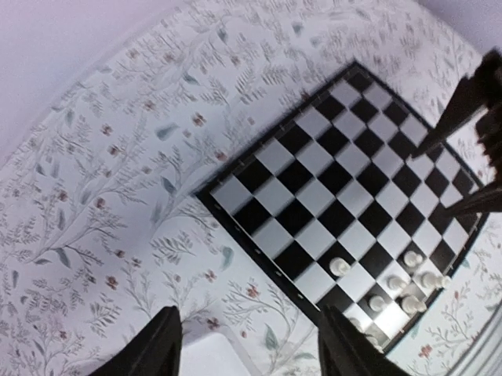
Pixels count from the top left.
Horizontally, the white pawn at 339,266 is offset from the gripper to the right.
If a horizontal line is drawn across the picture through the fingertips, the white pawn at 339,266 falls above it.
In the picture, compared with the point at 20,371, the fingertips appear higher.
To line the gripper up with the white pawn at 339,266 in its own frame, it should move 9.2 cm right and 10.0 cm down.
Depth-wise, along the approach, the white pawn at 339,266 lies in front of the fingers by 13.4 cm.
